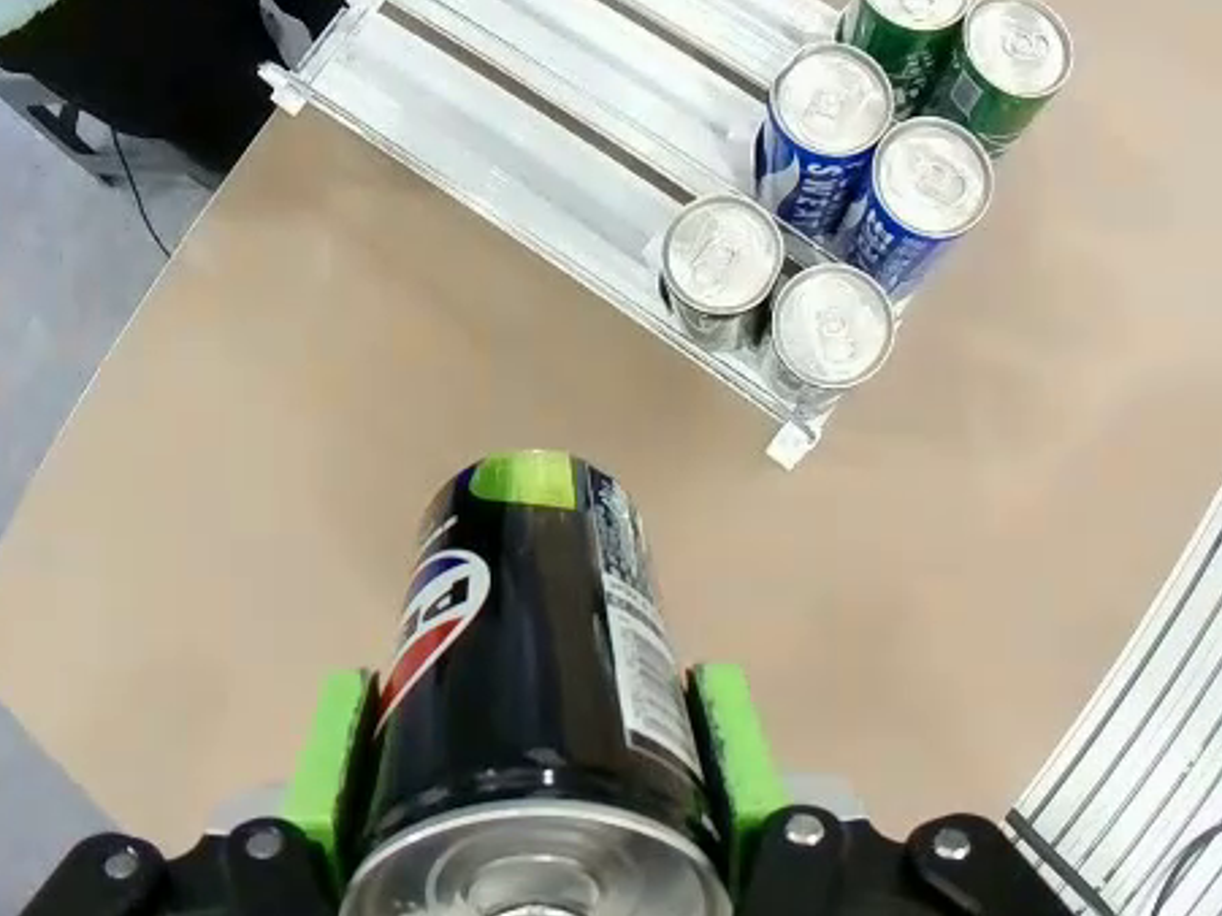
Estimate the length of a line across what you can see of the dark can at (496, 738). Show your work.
Physical size ≈ 4.3 cm
Endpoints: (377, 738), (692, 738)
Size in the image = 692 - 377 = 315 px
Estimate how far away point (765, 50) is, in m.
0.521
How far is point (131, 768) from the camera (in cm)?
55.7
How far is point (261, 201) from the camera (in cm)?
57.0
